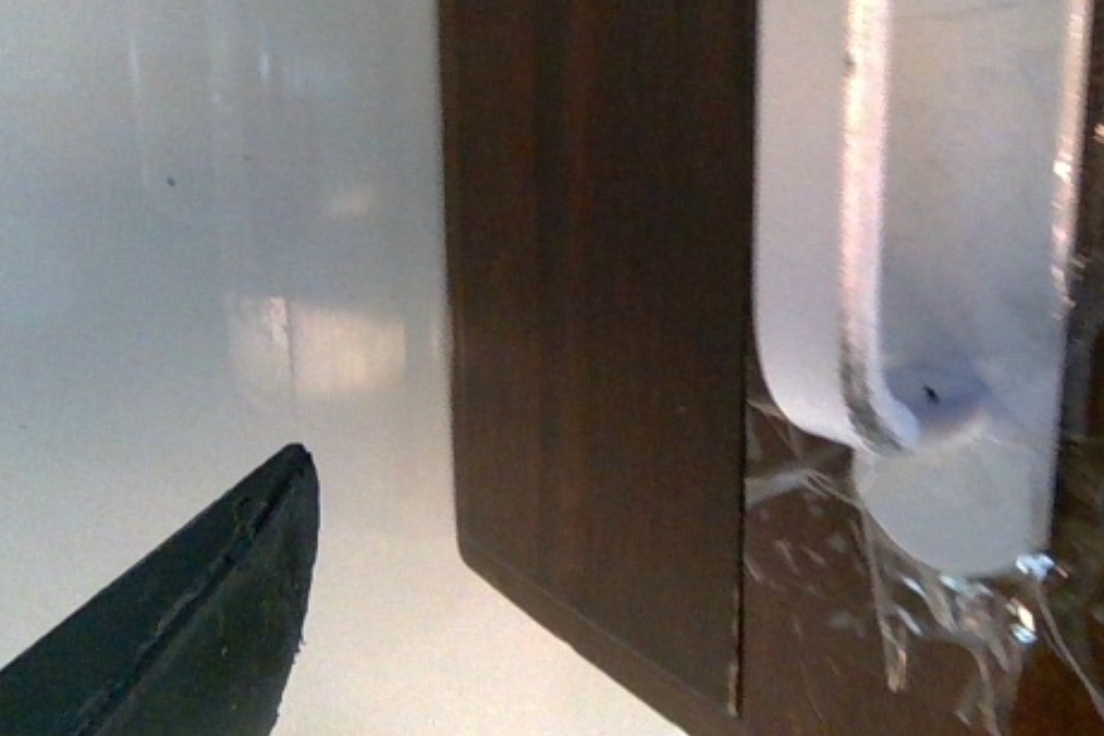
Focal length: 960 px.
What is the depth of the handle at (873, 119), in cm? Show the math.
Actual span ≈ 3.9 cm
Edges: (758, 115), (1081, 128)
Apparent span = √((1081 − 758)² + (128 − 115)²) = 323 px
Distance = focal length × actual span / apparent span = 960 × 3.9 / 323 = 11.6 cm
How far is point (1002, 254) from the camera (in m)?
0.117
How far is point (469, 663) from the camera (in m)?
0.280
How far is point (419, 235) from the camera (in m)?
0.252
